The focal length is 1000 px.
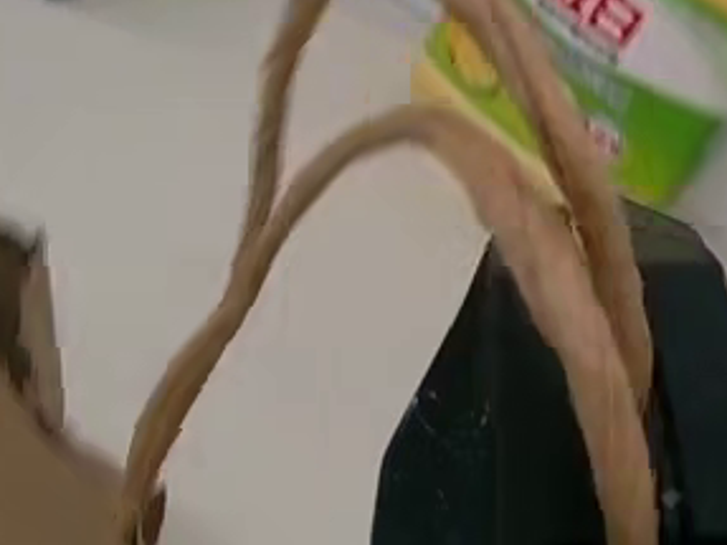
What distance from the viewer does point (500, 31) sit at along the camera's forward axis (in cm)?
6.9

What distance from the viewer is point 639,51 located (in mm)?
398

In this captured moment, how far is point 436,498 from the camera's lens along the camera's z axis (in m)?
0.062

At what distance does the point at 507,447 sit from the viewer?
6.1cm

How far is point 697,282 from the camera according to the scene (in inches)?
2.73

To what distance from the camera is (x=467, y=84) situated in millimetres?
453
